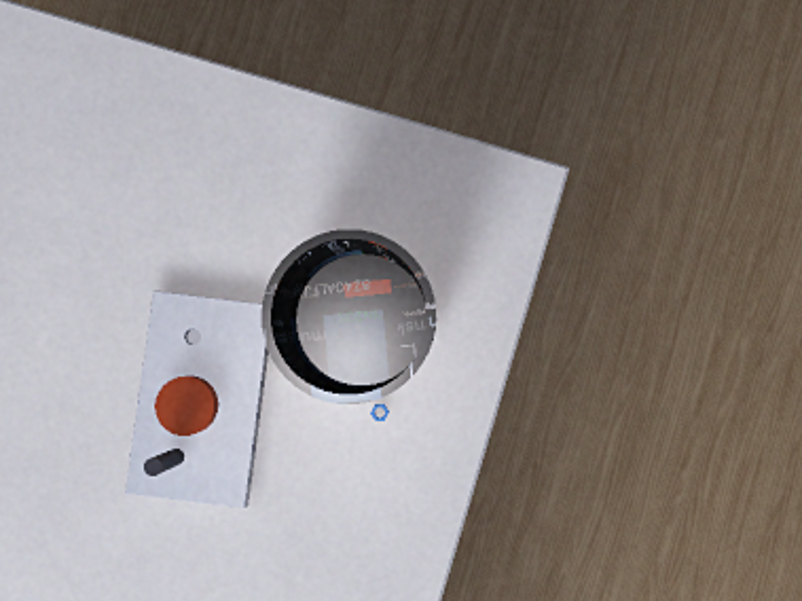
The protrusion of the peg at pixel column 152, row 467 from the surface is 0.05 m.
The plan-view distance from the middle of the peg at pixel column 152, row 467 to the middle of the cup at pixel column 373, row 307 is 0.14 m.
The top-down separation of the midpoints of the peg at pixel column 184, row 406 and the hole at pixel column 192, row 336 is 0.04 m.
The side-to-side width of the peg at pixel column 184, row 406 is 0.03 m.
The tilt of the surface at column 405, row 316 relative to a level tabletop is 0°.
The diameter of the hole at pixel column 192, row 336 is 0.01 m.
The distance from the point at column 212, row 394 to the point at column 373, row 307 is 0.11 m.
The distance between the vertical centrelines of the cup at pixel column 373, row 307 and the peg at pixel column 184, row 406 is 0.11 m.
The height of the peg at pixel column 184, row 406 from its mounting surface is 0.01 m.
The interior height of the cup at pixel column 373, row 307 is 0.08 m.
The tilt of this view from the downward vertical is 4°.
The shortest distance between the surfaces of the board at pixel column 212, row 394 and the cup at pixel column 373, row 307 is 0.01 m.
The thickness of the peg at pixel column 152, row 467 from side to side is 0.01 m.
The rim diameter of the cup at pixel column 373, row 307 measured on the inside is 0.08 m.
